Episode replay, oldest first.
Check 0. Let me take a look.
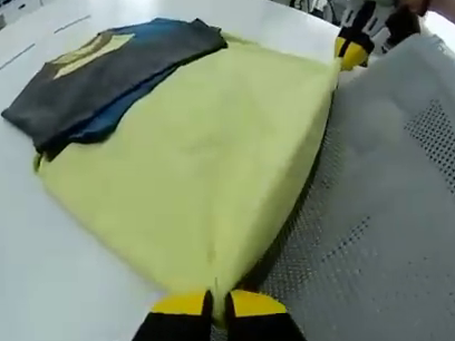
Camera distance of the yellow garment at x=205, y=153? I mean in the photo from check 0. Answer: 7.8 inches
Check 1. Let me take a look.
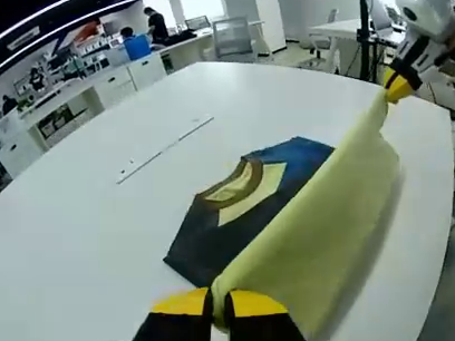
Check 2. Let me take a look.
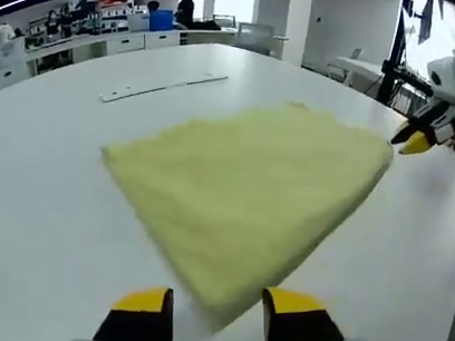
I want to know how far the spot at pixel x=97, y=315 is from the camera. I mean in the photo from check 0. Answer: 4.7 inches
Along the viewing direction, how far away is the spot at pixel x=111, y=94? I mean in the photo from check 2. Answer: 16.3 inches
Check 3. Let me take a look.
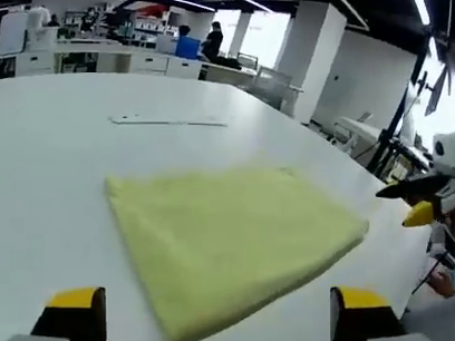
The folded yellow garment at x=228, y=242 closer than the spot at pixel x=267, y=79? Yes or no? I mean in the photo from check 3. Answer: yes
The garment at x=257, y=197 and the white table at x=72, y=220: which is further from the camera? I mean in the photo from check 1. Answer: the white table
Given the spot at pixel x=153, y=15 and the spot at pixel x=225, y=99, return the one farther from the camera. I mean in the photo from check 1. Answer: the spot at pixel x=153, y=15
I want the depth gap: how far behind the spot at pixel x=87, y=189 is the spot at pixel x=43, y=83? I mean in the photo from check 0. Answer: 2.7 inches
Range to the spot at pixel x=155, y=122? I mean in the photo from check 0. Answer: 8.5 inches
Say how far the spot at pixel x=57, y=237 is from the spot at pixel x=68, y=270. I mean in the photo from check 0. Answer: 1.1 inches
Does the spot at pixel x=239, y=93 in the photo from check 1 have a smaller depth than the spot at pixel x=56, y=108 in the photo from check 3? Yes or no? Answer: no
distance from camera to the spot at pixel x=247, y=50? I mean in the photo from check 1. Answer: 103.1 inches
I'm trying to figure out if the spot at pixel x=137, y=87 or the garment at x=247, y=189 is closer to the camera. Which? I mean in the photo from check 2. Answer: the garment at x=247, y=189
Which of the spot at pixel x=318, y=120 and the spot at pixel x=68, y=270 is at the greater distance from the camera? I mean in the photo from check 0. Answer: the spot at pixel x=318, y=120
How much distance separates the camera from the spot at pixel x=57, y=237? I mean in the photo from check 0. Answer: 5.7 inches
